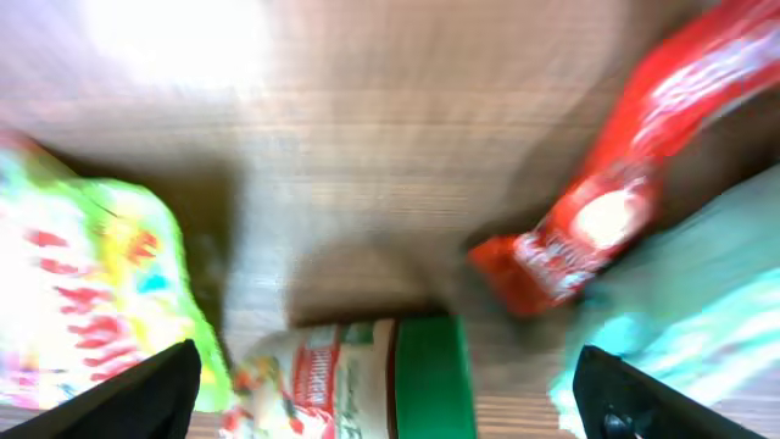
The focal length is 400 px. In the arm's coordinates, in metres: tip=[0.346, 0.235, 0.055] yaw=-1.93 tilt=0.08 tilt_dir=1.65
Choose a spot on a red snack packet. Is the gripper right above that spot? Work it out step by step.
Red snack packet: pixel (713, 65)
Going straight down, the gripper lands at: (399, 230)
Offset right in the picture ≈ 0.085 m
Offset up in the picture ≈ 0.063 m
Picture right, in the arm's axes = (cos(yaw), sin(yaw)) = (cos(-1.93), sin(-1.93)) = (-0.352, -0.936)
Picture up, in the arm's axes = (-sin(yaw), cos(yaw)) = (0.936, -0.352)
Move = offset right × picture right + offset up × picture up = 0.085 × (-0.352, -0.936) + 0.063 × (0.936, -0.352) = (0.029, -0.102) m
Goal = tip + move = (0.346, 0.235) + (0.029, -0.102) = (0.375, 0.133) m
Length of the move = √(0.029² + (-0.102)²) = 0.106 m
Lined up (within 0.02 m)? 0.106 ≥ 0.02, so no
